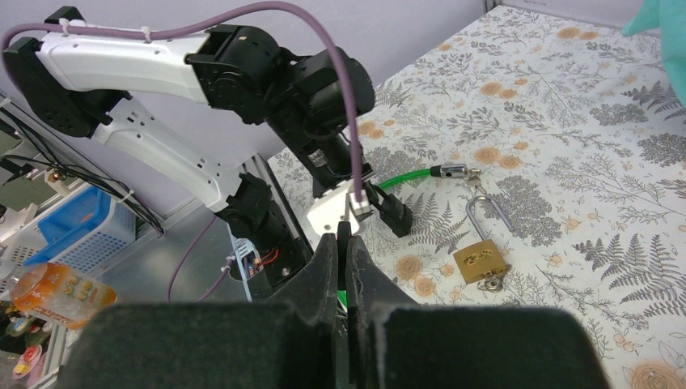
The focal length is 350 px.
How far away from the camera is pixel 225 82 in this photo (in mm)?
327

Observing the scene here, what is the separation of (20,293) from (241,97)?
619 mm

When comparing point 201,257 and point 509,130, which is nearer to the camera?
point 509,130

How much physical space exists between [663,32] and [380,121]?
48.6 cm

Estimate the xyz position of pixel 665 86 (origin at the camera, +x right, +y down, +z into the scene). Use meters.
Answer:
(0.492, -0.173, 0.534)

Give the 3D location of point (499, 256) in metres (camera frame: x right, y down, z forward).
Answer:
(0.201, 0.076, 0.457)

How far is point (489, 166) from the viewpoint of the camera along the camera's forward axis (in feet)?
1.876

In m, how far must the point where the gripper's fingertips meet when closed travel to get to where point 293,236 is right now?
0.513

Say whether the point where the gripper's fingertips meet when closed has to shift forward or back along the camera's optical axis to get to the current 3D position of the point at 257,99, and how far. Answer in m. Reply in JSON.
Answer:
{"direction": "forward", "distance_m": 0.188}

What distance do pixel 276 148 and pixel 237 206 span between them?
0.401m

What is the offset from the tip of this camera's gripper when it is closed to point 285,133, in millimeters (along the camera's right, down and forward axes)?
(-66, -89, 231)

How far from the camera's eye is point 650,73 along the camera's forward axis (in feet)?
1.842

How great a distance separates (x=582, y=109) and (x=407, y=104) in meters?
0.325

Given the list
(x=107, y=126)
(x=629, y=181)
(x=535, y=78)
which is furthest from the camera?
(x=535, y=78)

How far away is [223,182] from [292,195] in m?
0.218

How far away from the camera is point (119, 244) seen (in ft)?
2.723

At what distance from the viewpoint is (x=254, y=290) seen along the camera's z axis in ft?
1.981

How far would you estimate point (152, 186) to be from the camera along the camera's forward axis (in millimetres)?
817

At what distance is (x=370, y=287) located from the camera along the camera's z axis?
0.088 m

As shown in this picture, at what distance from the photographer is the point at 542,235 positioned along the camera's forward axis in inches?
18.36

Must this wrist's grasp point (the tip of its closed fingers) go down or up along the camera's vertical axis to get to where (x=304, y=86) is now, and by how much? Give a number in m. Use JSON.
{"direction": "up", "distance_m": 0.126}

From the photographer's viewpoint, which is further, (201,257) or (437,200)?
(201,257)

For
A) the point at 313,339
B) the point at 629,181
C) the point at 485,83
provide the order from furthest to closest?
the point at 485,83 → the point at 629,181 → the point at 313,339

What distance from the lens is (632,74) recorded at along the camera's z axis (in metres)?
0.574

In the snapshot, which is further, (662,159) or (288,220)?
(288,220)

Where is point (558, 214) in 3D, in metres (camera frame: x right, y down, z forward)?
(0.291, 0.022, 0.476)

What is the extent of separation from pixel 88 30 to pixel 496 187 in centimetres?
55.8
